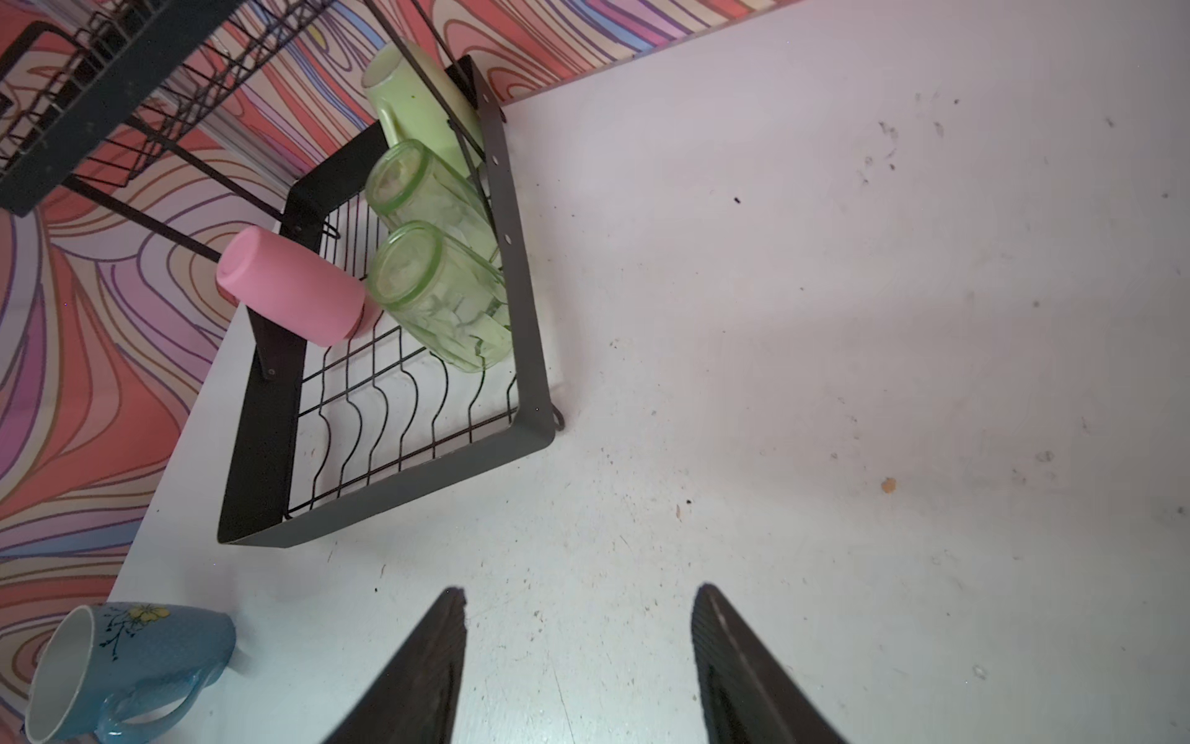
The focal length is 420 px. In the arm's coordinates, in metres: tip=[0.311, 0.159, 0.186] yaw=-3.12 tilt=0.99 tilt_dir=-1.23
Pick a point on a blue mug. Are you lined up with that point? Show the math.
Blue mug: at (130, 657)
Going straight down, the gripper lands at: (700, 593)
Error right in the picture ≈ -0.417 m
Error up in the picture ≈ -0.039 m
Picture right, in the arm's axes = (cos(yaw), sin(yaw)) = (cos(-3.12), sin(-3.12)) = (-1.000, -0.022)
Picture up, in the arm's axes = (-sin(yaw), cos(yaw)) = (0.022, -1.000)
Move = error right × picture right + error up × picture up = -0.417 × (-1.000, -0.022) + (-0.039) × (0.022, -1.000) = (0.416, 0.048) m
Target = tip + move = (0.311, 0.159) + (0.416, 0.048) = (0.727, 0.207) m
Length of the move = √(0.416² + 0.048²) = 0.419 m
Lined up (within 0.02 m)? 0.419 ≥ 0.02, so no
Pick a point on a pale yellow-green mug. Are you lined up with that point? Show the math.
Pale yellow-green mug: at (411, 115)
Going straight down, the gripper lands at: (700, 593)
Error right in the picture ≈ -0.186 m
Error up in the picture ≈ 0.366 m
Picture right, in the arm's axes = (cos(yaw), sin(yaw)) = (cos(-3.12), sin(-3.12)) = (-1.000, -0.022)
Picture up, in the arm's axes = (-sin(yaw), cos(yaw)) = (0.022, -1.000)
Move = error right × picture right + error up × picture up = -0.186 × (-1.000, -0.022) + 0.366 × (0.022, -1.000) = (0.194, -0.362) m
Target = tip + move = (0.311, 0.159) + (0.194, -0.362) = (0.505, -0.203) m
Length of the move = √(0.194² + (-0.362)²) = 0.411 m
Lined up (within 0.02 m)? 0.411 ≥ 0.02, so no
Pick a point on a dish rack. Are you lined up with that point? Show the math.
Dish rack: at (369, 425)
Going straight down, the gripper lands at: (700, 593)
Error right in the picture ≈ -0.273 m
Error up in the picture ≈ 0.131 m
Picture right, in the arm's axes = (cos(yaw), sin(yaw)) = (cos(-3.12), sin(-3.12)) = (-1.000, -0.022)
Picture up, in the arm's axes = (-sin(yaw), cos(yaw)) = (0.022, -1.000)
Move = error right × picture right + error up × picture up = -0.273 × (-1.000, -0.022) + 0.131 × (0.022, -1.000) = (0.276, -0.125) m
Target = tip + move = (0.311, 0.159) + (0.276, -0.125) = (0.587, 0.034) m
Length of the move = √(0.276² + (-0.125)²) = 0.303 m
Lined up (within 0.02 m)? 0.303 ≥ 0.02, so no
